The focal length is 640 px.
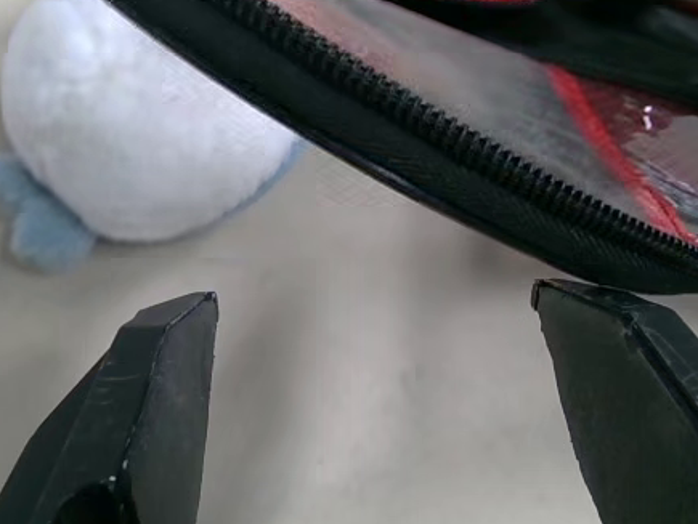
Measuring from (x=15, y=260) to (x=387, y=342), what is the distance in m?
0.108

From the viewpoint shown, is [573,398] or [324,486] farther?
[324,486]

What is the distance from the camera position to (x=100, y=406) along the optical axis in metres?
0.068

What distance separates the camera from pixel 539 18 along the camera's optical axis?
0.816ft

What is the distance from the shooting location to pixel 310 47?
0.269ft

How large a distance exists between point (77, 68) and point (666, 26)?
0.779 feet

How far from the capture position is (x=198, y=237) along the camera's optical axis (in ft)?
0.610

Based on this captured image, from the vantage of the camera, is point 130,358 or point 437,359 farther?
point 437,359

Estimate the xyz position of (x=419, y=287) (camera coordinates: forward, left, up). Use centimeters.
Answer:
(19.9, -2.2, -0.8)

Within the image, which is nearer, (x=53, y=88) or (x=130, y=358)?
(x=130, y=358)

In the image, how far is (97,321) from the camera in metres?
0.167

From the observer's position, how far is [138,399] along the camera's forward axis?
6.8cm

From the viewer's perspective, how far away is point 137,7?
0.084m

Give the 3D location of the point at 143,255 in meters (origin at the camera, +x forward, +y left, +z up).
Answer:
(0.178, 0.059, 0.002)

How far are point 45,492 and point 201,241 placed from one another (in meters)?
0.130

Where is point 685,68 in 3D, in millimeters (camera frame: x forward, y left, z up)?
(253, -134, 78)

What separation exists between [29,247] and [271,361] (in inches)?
2.85

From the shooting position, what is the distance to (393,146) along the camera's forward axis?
0.085 meters

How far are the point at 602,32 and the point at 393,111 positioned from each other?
0.697 feet

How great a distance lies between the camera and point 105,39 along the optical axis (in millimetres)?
147
